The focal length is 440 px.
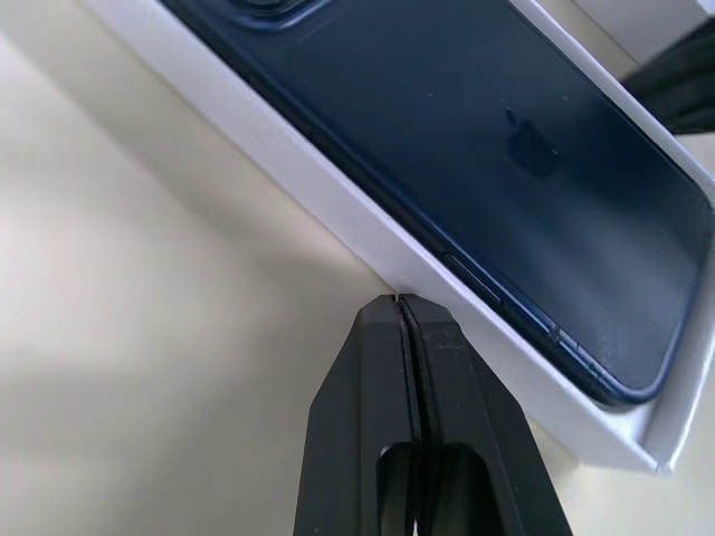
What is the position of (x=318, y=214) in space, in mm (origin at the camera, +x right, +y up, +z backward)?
(-9, 13, -103)

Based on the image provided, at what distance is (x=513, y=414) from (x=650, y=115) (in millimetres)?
117

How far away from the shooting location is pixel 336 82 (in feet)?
0.295

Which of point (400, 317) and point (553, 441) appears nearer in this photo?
point (400, 317)

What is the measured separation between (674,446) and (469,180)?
2.73 inches

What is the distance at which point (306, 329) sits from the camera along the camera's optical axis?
96mm

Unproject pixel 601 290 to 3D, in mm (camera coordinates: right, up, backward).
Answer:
(56, -4, -100)

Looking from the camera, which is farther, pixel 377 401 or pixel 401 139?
pixel 401 139

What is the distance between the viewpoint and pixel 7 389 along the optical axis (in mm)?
76

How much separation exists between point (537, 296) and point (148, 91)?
9.9 centimetres

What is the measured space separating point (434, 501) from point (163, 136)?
9.2 cm

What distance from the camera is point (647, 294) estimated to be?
10.7 cm

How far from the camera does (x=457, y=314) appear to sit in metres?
0.091

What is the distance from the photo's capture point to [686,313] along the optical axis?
108 mm

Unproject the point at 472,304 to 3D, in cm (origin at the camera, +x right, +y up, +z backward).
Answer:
(2.2, -0.6, -8.6)

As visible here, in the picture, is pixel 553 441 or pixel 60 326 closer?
pixel 60 326

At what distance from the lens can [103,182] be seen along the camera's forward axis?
0.092 m

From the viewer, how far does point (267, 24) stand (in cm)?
8.9

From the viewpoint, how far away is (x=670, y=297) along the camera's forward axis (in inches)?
4.28
